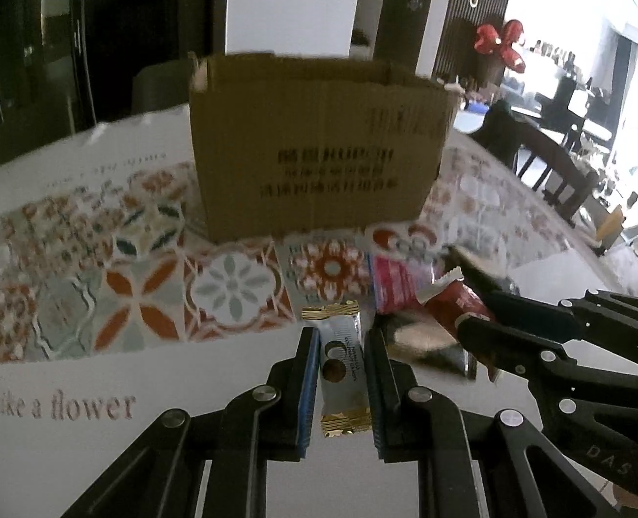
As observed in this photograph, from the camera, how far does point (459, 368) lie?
0.667 ft

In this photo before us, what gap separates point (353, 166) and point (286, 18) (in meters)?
1.26

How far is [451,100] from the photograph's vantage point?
221 millimetres

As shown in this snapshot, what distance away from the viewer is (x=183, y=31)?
1.04 m

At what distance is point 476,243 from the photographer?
0.32m

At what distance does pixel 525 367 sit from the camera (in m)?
0.10

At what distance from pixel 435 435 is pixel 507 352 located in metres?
0.07

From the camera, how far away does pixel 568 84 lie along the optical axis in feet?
7.04

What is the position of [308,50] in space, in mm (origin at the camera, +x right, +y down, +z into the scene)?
(-69, -974, 1169)

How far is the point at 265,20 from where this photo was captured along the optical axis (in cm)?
100.7

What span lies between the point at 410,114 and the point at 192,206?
0.25m

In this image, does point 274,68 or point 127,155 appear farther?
point 127,155

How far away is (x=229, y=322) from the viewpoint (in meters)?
0.23

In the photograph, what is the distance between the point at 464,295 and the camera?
0.457 feet

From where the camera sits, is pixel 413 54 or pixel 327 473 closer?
pixel 327 473

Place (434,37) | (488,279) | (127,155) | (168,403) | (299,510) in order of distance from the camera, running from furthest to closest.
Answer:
(434,37), (127,155), (488,279), (168,403), (299,510)

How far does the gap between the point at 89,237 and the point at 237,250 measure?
19.0 cm

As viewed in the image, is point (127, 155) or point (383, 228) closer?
point (383, 228)

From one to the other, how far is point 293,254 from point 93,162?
0.42 metres

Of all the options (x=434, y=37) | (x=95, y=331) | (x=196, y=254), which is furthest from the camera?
(x=434, y=37)

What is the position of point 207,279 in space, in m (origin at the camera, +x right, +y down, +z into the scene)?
(-0.098, 0.017, 0.253)

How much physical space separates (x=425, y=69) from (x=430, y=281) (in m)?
2.71

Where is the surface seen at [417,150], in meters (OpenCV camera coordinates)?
(0.089, -0.100, 0.255)
